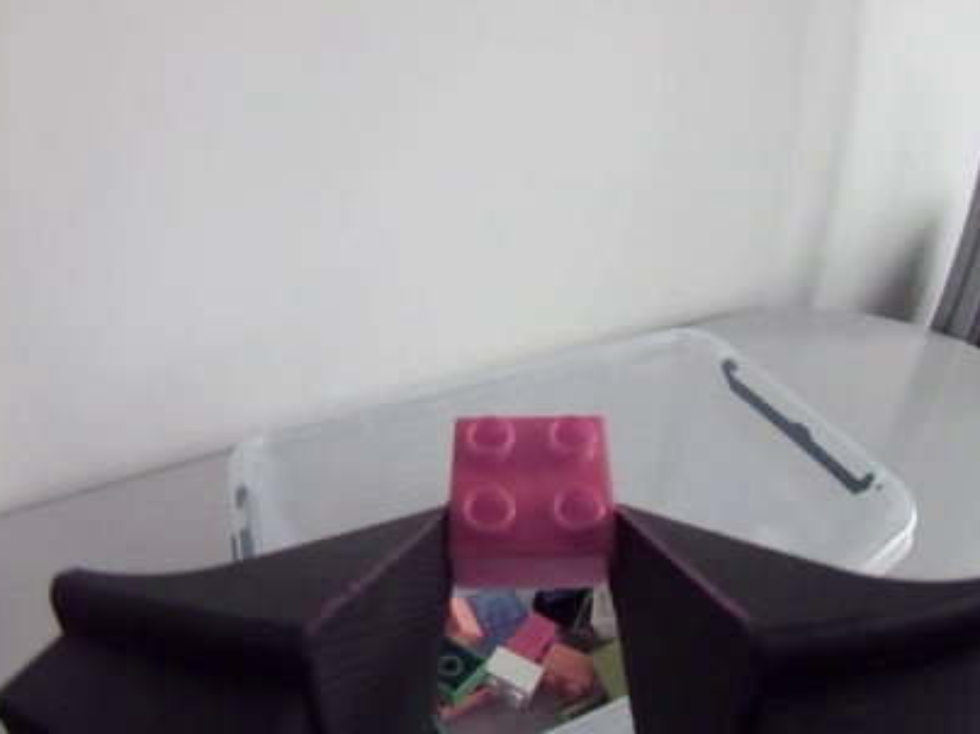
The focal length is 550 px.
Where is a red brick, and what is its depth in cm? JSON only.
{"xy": [533, 489], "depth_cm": 10.3}
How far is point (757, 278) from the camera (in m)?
0.776
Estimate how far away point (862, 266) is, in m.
0.933
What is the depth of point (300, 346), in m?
0.482
